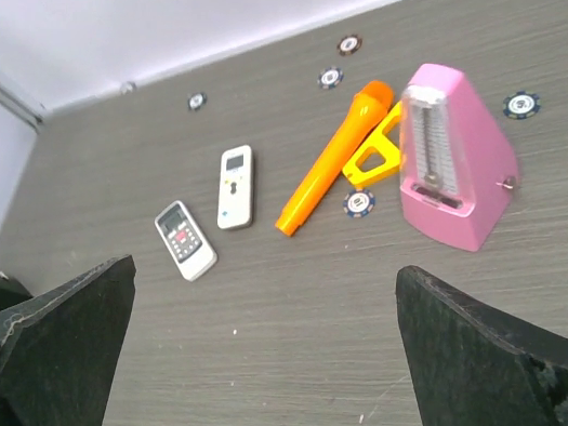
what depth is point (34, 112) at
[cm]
roughly 107.6 cm
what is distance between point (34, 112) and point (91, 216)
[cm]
roughly 43.4 cm
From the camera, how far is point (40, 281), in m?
roughly 0.788 m
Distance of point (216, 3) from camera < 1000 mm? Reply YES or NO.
YES
